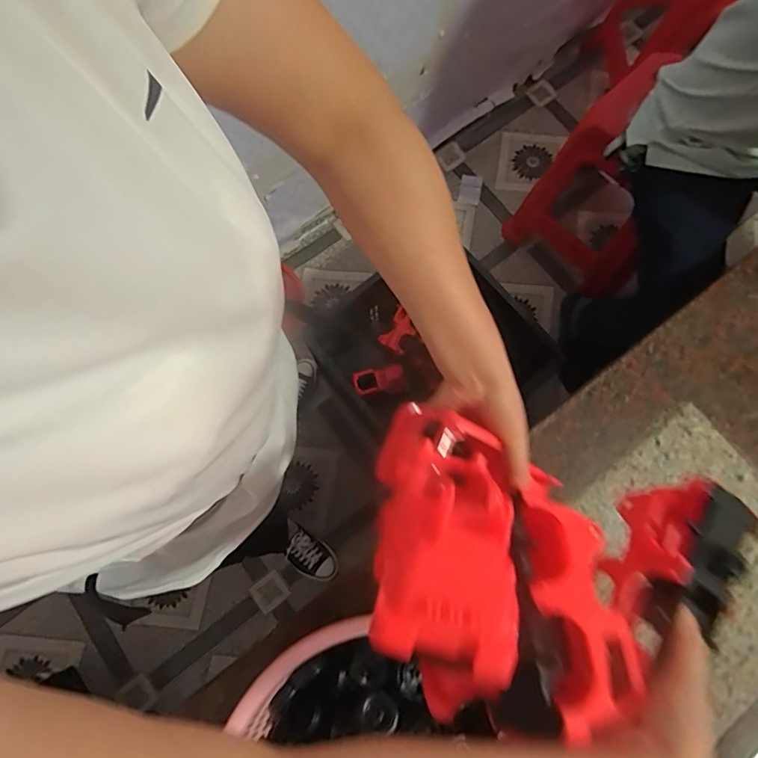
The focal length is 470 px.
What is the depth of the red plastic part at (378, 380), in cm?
131.7
